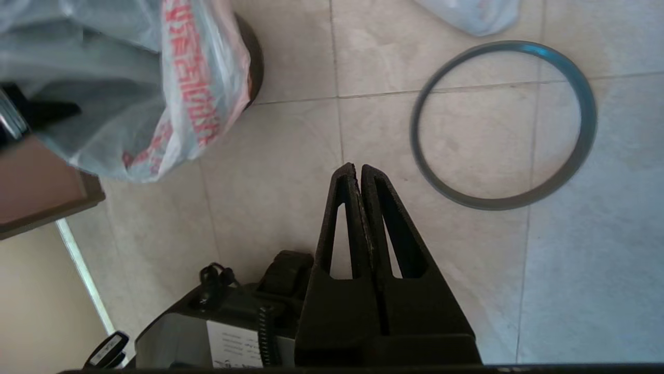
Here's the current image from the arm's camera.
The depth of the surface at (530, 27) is 458 millimetres.
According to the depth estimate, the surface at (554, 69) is 465 millimetres from the camera.
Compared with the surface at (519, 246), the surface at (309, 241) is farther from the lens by 116 millimetres.
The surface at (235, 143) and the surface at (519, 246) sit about 541 millimetres from each other.
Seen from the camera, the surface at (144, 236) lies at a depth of 800 millimetres.
